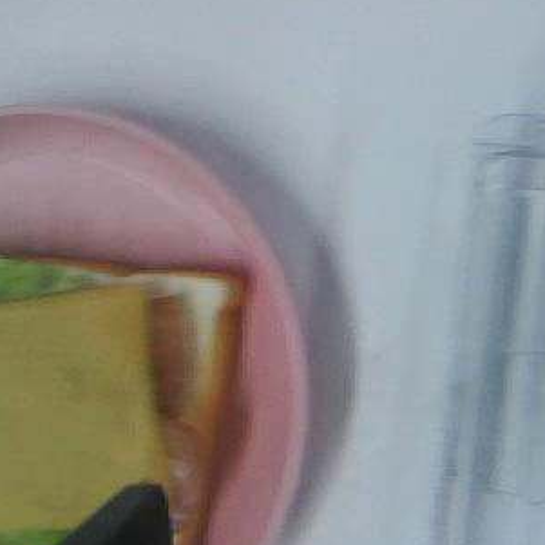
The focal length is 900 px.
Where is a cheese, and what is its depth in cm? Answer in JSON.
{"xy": [40, 420], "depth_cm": 31.3}
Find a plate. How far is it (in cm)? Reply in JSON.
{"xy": [20, 180], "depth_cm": 34.0}
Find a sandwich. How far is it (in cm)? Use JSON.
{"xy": [11, 390], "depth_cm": 31.4}
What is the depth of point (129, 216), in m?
0.337
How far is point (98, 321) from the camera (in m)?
0.309
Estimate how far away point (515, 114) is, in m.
0.324
